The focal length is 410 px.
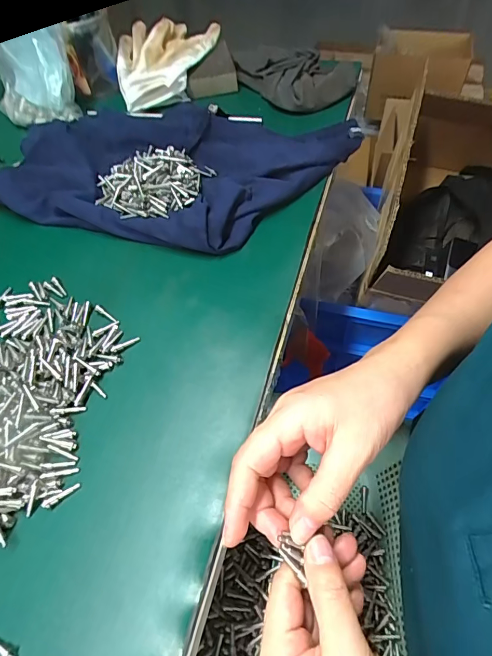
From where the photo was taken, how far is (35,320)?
1.169 ft

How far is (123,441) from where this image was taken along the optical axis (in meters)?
0.292

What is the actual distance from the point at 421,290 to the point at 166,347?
377 mm

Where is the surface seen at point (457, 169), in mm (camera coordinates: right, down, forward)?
(381, -286, 733)

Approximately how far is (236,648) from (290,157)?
0.447 meters

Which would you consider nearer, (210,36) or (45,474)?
(45,474)

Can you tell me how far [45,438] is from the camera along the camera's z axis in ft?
0.943

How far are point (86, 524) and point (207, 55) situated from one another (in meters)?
0.583

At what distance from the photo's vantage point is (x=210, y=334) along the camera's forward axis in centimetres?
33.5

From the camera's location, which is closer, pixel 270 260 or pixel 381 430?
pixel 381 430

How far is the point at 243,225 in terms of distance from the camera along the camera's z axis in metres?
0.396

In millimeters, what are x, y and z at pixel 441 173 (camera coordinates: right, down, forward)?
(364, -288, 760)

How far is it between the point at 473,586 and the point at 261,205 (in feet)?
1.107

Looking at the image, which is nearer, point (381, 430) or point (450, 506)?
point (450, 506)

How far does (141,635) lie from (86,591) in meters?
0.042

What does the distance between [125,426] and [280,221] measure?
0.237 m

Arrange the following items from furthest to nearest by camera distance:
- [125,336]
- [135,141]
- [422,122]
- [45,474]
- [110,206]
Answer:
[422,122] → [135,141] → [110,206] → [125,336] → [45,474]

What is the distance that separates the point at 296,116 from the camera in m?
0.514

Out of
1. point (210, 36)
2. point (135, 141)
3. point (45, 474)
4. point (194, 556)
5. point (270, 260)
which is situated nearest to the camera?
point (194, 556)

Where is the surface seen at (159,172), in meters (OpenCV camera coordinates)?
(-0.089, -0.158, 0.420)

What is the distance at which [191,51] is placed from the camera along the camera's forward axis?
1.815ft

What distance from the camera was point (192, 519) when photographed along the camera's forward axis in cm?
25.7

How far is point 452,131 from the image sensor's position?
66.0 centimetres
